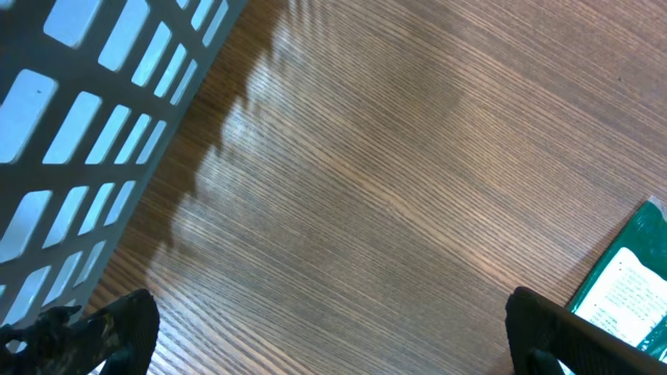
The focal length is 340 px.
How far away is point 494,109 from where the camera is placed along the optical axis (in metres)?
0.240

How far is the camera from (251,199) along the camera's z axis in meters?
0.234

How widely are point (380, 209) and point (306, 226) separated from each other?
2.08 inches

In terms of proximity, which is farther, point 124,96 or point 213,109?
point 213,109

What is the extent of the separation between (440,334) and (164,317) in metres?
0.193

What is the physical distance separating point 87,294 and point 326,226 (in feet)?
0.545

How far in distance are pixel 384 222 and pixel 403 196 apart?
0.023m

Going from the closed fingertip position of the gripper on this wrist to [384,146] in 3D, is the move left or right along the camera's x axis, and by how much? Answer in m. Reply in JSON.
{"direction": "right", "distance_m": 0.036}

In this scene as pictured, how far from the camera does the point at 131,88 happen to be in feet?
0.515

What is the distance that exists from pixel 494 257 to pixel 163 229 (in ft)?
0.765

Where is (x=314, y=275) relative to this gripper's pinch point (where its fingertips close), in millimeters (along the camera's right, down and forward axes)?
(-13, 27, 140)

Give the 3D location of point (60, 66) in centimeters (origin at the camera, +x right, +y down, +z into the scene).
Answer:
(-9.2, -4.1, 11.3)

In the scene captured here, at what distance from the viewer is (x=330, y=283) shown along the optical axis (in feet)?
0.774

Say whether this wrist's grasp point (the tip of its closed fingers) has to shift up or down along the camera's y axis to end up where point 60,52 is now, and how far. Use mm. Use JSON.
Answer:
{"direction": "up", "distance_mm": 78}

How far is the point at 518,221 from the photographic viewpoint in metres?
0.241

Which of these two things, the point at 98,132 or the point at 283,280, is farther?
the point at 283,280

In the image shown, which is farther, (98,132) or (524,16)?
(524,16)

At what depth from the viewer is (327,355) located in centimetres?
23.6

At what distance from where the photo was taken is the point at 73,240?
0.173 metres

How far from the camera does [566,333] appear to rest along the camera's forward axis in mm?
69

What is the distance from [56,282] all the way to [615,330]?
362 millimetres

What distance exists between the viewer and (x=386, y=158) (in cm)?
23.7

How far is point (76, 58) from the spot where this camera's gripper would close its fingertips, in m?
0.122

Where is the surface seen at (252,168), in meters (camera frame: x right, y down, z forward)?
(-0.056, -0.014, 0.234)

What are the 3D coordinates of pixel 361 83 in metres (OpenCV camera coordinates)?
(0.019, -0.073, 0.237)
